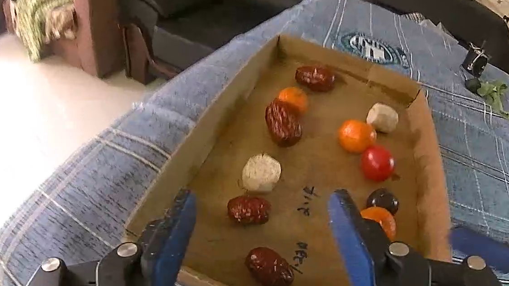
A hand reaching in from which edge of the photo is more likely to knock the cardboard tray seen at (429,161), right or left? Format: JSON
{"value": "right"}
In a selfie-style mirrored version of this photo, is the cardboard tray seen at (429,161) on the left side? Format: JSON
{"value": "yes"}
